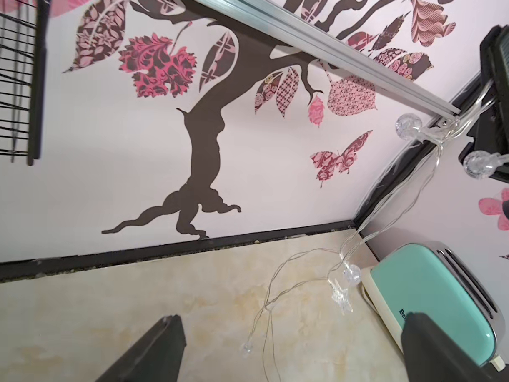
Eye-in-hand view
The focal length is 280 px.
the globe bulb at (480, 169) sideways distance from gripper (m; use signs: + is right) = +0.128
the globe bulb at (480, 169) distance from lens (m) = 0.188
